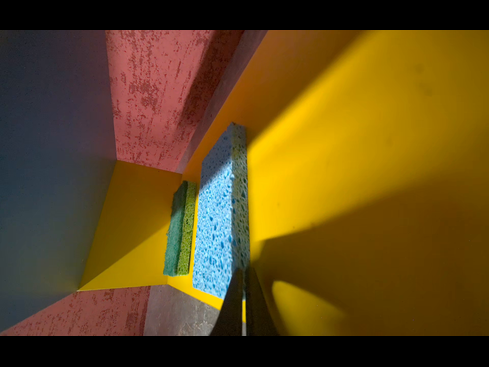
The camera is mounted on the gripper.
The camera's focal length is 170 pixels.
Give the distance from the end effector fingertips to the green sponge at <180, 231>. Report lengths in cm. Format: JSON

{"value_cm": 14.4}

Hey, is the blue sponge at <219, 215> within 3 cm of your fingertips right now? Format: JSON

{"value": false}

